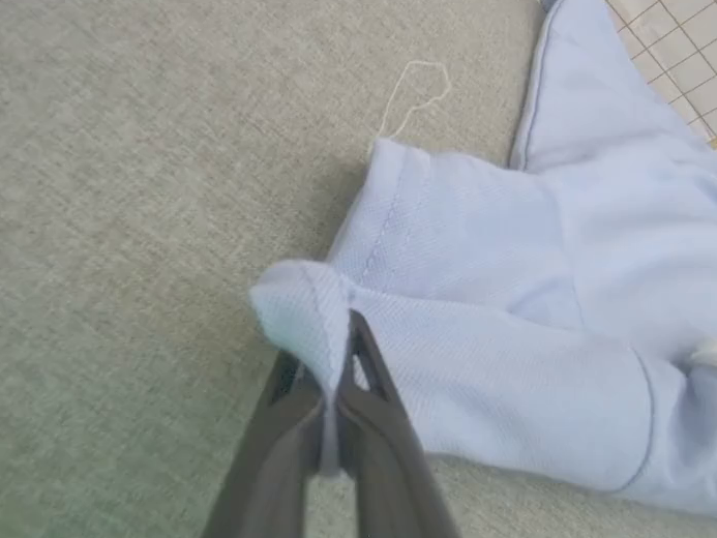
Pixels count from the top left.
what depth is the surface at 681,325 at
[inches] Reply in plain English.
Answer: The camera is separated from the surface at 681,325 by 9.3 in.
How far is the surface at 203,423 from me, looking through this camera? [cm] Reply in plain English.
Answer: The estimated depth of the surface at 203,423 from the camera is 10.9 cm.
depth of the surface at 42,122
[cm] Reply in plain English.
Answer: Looking through the camera, the surface at 42,122 is about 11.1 cm away.
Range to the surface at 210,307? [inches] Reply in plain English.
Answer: Along the camera's viewing axis, the surface at 210,307 is 4.7 in out.
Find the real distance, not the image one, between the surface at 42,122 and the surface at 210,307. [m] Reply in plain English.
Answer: The distance from the surface at 42,122 to the surface at 210,307 is 0.058 m.
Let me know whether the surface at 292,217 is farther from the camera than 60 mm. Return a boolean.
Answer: true
